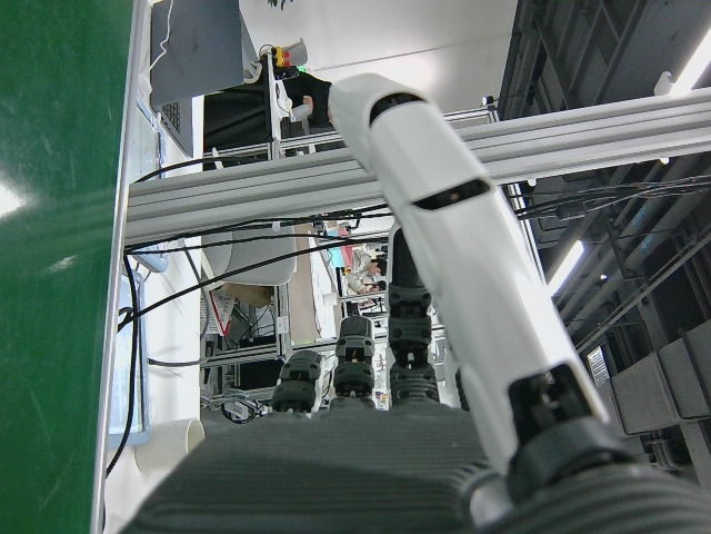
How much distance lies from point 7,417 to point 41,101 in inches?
7.26

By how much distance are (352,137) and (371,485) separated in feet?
0.445

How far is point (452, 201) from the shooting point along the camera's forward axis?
0.541ft

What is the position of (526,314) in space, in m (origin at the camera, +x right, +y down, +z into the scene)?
(0.049, 0.013, 0.150)

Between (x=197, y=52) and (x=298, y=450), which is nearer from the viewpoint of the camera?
(x=298, y=450)

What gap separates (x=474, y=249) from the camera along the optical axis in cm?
13.9

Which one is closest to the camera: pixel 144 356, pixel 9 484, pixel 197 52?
pixel 9 484

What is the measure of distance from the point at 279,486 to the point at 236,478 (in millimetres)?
19

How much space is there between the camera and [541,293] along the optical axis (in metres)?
0.157

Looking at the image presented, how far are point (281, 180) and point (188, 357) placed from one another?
74.2 centimetres

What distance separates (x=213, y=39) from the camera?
1.173 m

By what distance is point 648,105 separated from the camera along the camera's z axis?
524mm

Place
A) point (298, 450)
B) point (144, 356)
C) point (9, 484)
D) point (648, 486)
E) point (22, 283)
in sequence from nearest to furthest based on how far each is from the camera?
point (648, 486) < point (298, 450) < point (9, 484) < point (22, 283) < point (144, 356)

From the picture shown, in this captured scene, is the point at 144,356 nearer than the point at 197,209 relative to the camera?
No

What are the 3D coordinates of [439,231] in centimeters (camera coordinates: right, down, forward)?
(2.3, -1.1, 14.5)

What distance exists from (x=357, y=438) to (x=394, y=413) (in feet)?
0.088

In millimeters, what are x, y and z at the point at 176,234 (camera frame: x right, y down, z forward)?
(-193, -39, 550)

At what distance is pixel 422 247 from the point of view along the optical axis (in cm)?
14.7

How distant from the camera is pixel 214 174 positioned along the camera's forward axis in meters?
0.555

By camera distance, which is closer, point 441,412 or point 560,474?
point 560,474

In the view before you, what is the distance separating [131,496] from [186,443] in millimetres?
114

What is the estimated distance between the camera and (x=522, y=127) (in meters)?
0.533

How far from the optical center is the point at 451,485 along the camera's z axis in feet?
0.396
